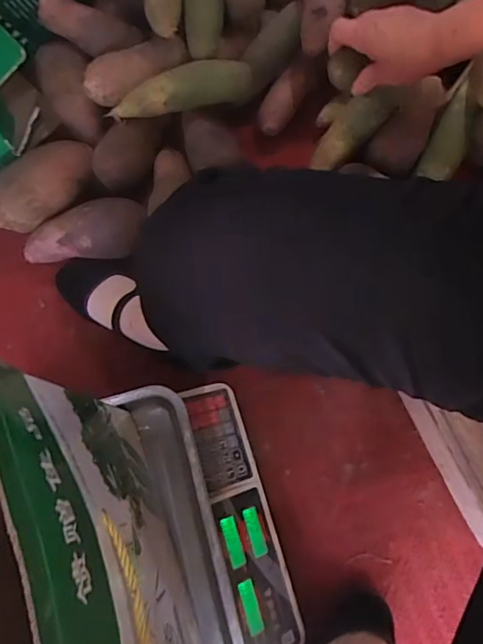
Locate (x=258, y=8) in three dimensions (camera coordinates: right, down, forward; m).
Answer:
(0.025, -0.464, 0.733)

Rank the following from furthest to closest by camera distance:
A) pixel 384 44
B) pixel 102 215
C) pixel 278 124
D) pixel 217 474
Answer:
pixel 278 124 > pixel 102 215 > pixel 217 474 > pixel 384 44

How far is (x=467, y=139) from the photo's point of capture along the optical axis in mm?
675

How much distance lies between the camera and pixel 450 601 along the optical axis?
2.023 feet

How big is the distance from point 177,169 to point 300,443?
41.2 cm

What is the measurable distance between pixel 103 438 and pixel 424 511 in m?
0.436

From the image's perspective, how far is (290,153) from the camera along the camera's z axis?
0.748 meters

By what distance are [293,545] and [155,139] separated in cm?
58.7

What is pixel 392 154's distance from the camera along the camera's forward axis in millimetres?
689

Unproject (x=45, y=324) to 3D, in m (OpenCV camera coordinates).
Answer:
(-0.278, 0.004, 0.702)

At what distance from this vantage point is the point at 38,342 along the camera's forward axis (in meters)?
0.693

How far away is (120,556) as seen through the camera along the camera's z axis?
1.007 feet

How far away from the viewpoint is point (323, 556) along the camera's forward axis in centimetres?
63.1

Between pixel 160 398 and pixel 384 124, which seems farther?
pixel 384 124

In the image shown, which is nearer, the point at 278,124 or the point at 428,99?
the point at 428,99

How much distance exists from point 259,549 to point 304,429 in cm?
16.1

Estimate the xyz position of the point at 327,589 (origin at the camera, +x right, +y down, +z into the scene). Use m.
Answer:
(0.108, 0.334, 0.618)

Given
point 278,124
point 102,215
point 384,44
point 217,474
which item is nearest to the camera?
point 384,44

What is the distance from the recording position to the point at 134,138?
70.1 cm

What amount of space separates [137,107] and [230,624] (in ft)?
2.108

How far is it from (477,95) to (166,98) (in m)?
0.413

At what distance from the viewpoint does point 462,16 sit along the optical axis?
0.431 meters
